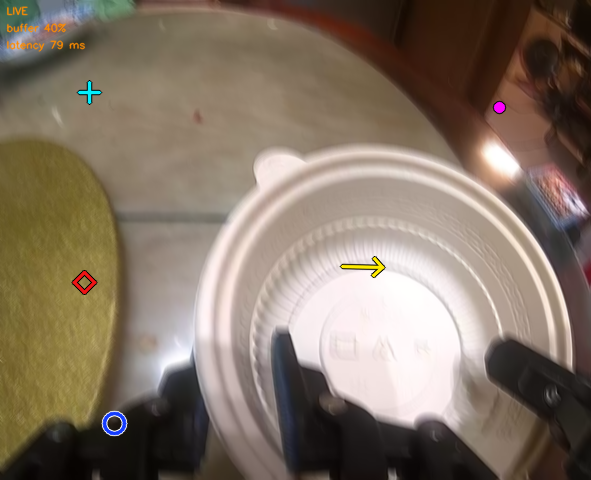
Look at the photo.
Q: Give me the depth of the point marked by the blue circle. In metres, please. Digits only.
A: 0.062
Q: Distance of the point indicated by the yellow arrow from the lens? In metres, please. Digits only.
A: 0.153
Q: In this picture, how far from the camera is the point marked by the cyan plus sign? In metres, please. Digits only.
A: 0.270
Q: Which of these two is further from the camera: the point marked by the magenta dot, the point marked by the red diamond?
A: point marked by the magenta dot
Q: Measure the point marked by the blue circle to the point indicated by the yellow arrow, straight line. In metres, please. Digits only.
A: 0.128
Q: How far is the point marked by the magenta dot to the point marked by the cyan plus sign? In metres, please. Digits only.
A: 2.422
